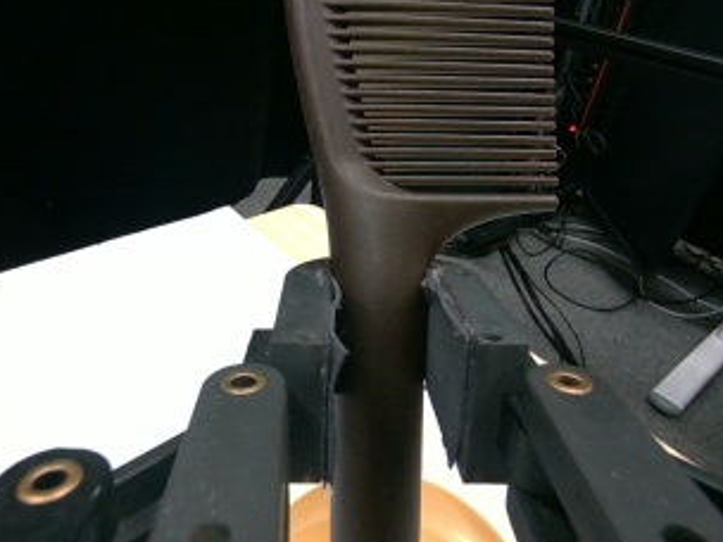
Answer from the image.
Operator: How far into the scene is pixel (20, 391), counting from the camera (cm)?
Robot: 28.8 centimetres
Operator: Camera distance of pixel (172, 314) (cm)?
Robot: 35.4 centimetres
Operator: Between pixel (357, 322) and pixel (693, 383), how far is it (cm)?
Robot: 141.0 centimetres
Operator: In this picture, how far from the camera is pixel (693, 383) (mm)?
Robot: 1243 millimetres
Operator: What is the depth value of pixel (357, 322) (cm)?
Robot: 9.4 centimetres
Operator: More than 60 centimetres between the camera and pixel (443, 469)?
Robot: No
